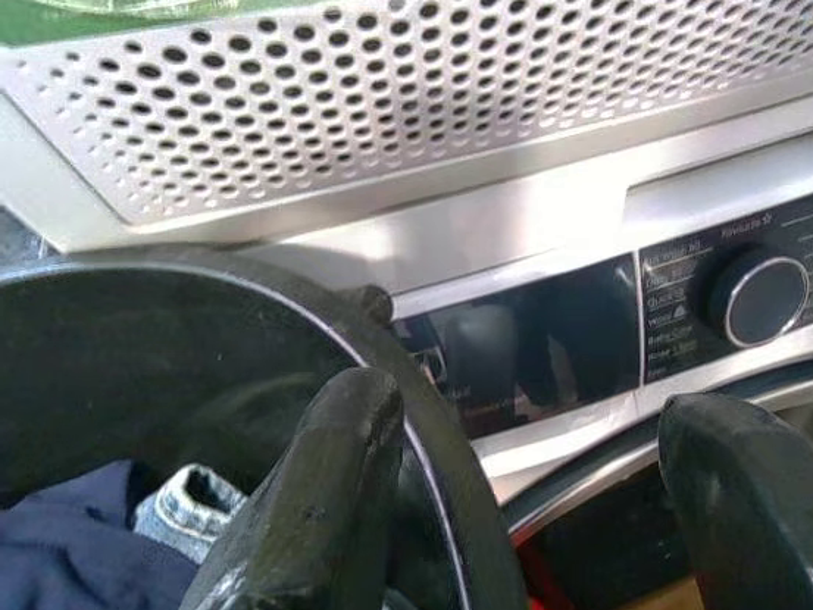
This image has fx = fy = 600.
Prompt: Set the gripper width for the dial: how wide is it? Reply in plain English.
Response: The dial: about 0.05 metres.

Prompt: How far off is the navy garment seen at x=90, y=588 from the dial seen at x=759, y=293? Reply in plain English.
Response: 0.31 metres

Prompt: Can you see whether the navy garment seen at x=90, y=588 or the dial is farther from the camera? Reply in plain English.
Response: The dial is the more distant one.

